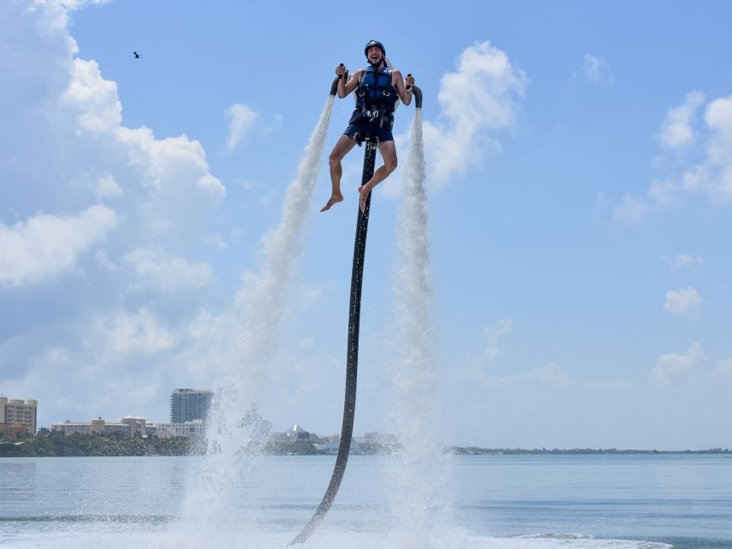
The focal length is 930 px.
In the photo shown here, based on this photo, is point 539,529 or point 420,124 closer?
point 420,124

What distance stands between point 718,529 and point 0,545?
72.6 feet

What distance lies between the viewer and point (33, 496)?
4791 cm

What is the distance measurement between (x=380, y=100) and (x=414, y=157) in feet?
5.29

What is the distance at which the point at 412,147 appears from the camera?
58.1ft

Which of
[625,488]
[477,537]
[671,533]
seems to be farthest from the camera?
[625,488]

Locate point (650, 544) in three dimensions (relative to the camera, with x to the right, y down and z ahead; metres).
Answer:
(6.43, 6.11, 20.97)

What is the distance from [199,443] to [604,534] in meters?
14.5

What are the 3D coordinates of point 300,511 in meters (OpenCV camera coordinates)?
(-2.52, 9.15, 35.80)

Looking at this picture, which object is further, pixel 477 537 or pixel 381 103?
pixel 477 537

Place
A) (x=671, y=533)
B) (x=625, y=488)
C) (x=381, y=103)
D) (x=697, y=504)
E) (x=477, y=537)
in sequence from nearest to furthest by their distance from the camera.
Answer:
(x=381, y=103) < (x=477, y=537) < (x=671, y=533) < (x=697, y=504) < (x=625, y=488)

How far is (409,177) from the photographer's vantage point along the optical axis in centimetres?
1776

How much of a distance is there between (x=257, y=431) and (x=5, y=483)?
182ft

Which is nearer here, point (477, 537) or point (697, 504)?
point (477, 537)

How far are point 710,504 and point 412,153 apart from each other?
32.1m

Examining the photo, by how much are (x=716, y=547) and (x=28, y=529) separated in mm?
18714

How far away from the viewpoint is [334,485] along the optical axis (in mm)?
17441

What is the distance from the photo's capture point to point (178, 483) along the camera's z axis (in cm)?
6379

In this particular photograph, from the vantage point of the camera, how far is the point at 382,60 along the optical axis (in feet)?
54.5

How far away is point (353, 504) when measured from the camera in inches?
1591

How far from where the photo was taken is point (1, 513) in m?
33.6

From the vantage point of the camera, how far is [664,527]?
30.9m

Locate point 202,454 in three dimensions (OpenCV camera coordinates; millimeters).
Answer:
(-2921, 3219, 16626)
